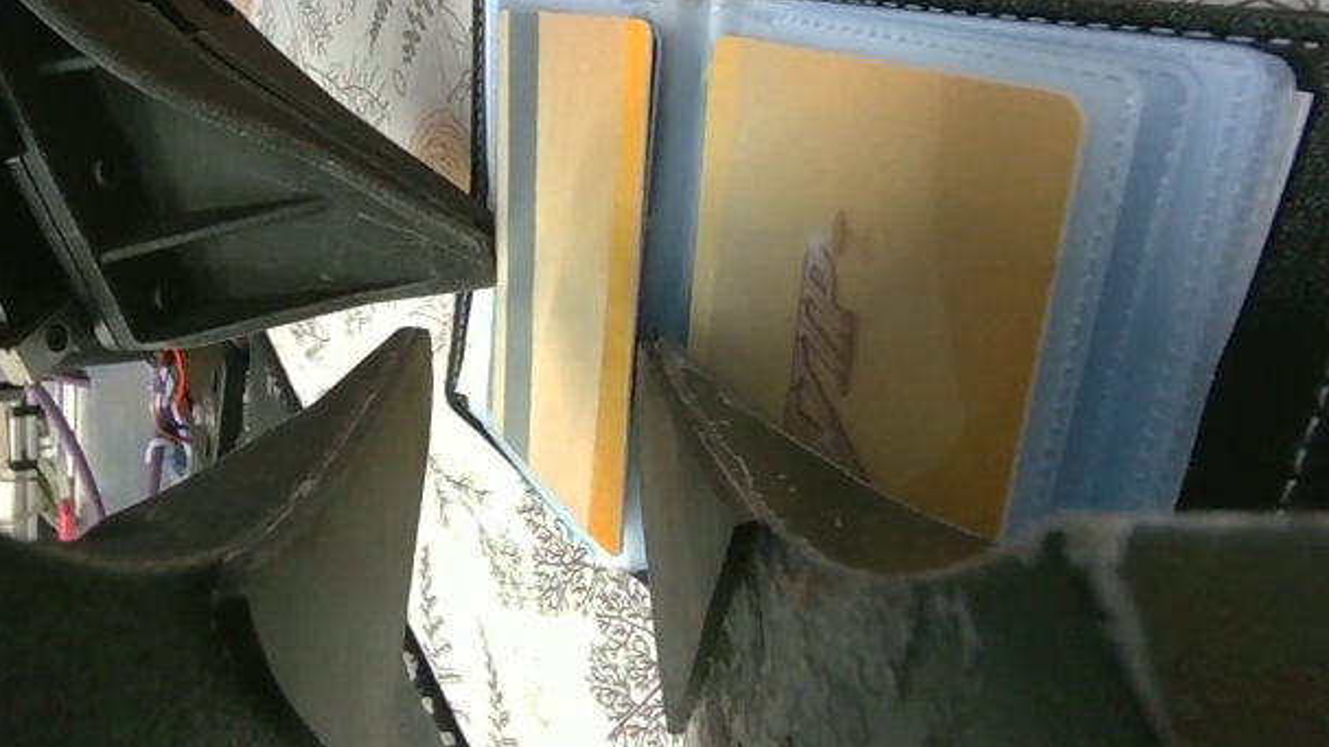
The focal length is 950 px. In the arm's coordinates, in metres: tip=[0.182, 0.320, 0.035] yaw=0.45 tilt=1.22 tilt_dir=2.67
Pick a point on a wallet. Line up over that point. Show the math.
Wallet: pixel (1176, 158)
Going straight down, the gripper lands at: (607, 345)
Error right in the image ≈ 0.085 m
Error up in the image ≈ 0.027 m
Image right, in the arm's axes = (cos(yaw), sin(yaw)) = (cos(0.45), sin(0.45)) = (0.900, 0.435)
Image up, in the arm's axes = (-sin(yaw), cos(yaw)) = (-0.435, 0.900)
Move = error right × image right + error up × image up = 0.085 × (0.900, 0.435) + 0.027 × (-0.435, 0.900) = (0.065, 0.061) m
Goal = tip + move = (0.182, 0.320) + (0.065, 0.061) = (0.247, 0.381) m
Distance to move = √(0.065² + 0.061²) = 0.089 m
Lined up already (within 0.02 m)? 0.089 ≥ 0.02, so no
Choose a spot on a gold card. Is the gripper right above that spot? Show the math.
Gold card: pixel (887, 169)
Going straight down, the gripper lands at: (607, 345)
Error right in the image ≈ 0.056 m
Error up in the image ≈ 0.027 m
Image right, in the arm's axes = (cos(yaw), sin(yaw)) = (cos(0.45), sin(0.45)) = (0.900, 0.435)
Image up, in the arm's axes = (-sin(yaw), cos(yaw)) = (-0.435, 0.900)
Move = error right × image right + error up × image up = 0.056 × (0.900, 0.435) + 0.027 × (-0.435, 0.900) = (0.039, 0.049) m
Goal = tip + move = (0.182, 0.320) + (0.039, 0.049) = (0.221, 0.369) m
Distance to move = √(0.039² + 0.049²) = 0.063 m
Lined up (within 0.02 m)? 0.063 ≥ 0.02, so no
